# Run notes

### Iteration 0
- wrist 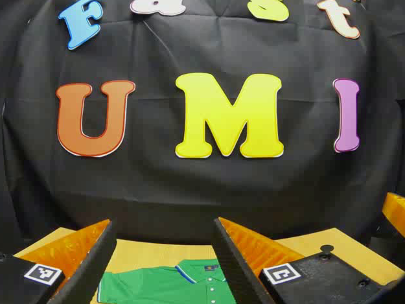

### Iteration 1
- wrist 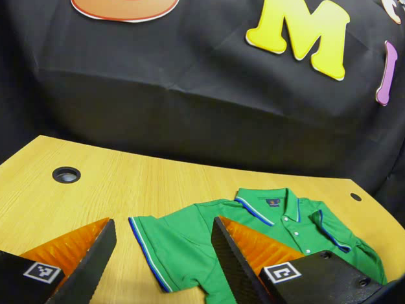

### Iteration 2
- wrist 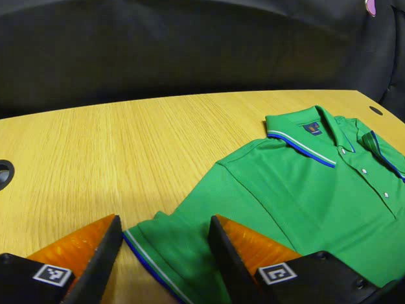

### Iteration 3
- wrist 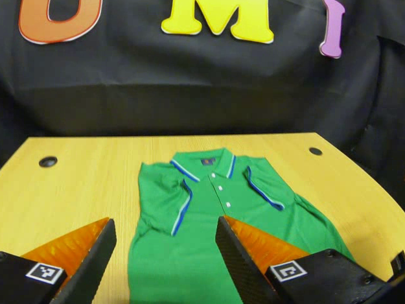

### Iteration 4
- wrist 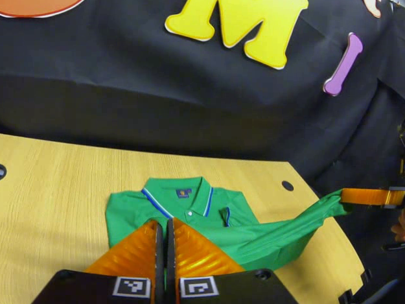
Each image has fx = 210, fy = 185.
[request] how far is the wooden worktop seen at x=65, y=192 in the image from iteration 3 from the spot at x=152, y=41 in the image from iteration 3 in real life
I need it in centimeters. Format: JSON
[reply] {"answer_cm": 48}
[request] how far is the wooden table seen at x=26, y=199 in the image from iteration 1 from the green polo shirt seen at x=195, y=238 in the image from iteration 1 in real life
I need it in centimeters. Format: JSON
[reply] {"answer_cm": 25}
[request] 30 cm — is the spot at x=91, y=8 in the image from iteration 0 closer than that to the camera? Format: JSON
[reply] {"answer": false}
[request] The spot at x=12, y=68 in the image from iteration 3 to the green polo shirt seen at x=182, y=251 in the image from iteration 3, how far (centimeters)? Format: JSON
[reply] {"answer_cm": 69}
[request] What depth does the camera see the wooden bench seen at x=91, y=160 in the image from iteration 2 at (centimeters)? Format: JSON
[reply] {"answer_cm": 18}
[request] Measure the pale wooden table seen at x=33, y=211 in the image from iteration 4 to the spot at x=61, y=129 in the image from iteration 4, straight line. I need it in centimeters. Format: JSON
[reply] {"answer_cm": 25}
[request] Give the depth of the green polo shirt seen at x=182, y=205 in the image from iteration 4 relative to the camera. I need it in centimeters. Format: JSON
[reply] {"answer_cm": 43}
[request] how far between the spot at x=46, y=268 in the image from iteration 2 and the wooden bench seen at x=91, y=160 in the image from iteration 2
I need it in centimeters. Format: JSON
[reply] {"answer_cm": 14}
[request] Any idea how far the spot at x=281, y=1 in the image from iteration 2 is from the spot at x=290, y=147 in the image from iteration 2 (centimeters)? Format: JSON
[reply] {"answer_cm": 30}
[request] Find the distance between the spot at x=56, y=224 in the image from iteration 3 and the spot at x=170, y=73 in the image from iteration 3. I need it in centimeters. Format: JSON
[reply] {"answer_cm": 49}
